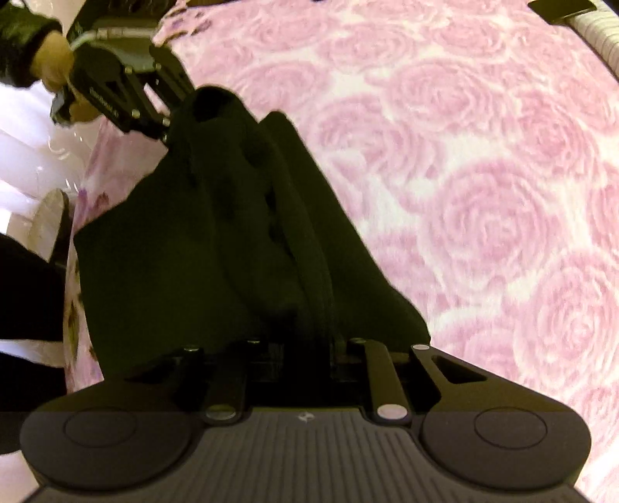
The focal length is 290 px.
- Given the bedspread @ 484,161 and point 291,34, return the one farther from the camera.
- Point 291,34.
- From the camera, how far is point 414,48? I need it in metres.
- 0.276 m.
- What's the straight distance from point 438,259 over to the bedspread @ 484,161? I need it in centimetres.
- 11.4 cm.
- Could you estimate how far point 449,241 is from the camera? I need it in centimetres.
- 22.6 cm.
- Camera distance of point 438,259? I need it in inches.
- 8.9 in.
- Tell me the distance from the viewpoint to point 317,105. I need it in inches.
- 11.1 in.
